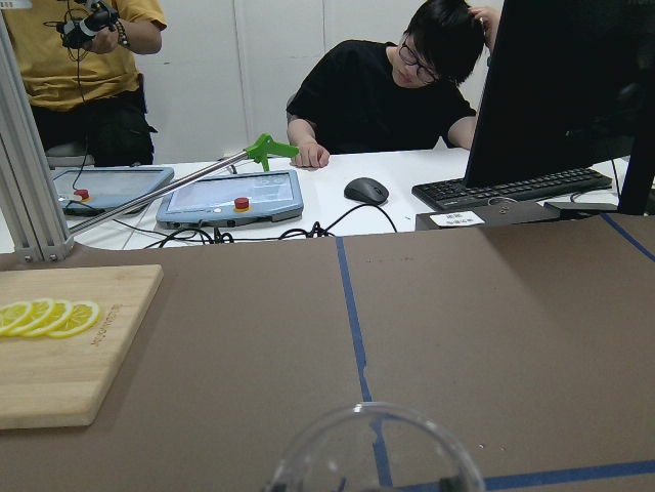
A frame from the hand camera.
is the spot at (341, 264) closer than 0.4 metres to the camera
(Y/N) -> N
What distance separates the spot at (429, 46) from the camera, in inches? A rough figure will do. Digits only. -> 48
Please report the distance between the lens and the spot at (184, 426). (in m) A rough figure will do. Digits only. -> 0.40
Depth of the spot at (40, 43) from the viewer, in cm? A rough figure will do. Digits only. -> 148
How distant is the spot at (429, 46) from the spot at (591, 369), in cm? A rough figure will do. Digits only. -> 101
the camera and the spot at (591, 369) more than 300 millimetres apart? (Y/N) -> Y
